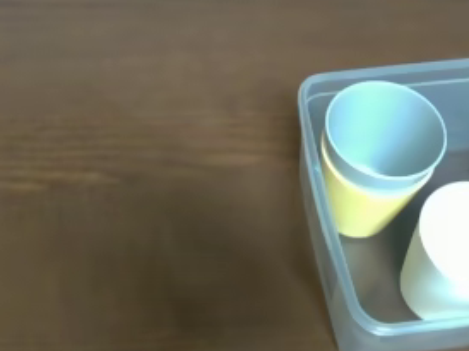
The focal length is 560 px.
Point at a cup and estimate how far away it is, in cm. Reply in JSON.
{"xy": [384, 141], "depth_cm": 38.1}
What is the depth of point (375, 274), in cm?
41.0
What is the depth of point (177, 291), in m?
0.405
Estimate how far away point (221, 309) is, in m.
0.398
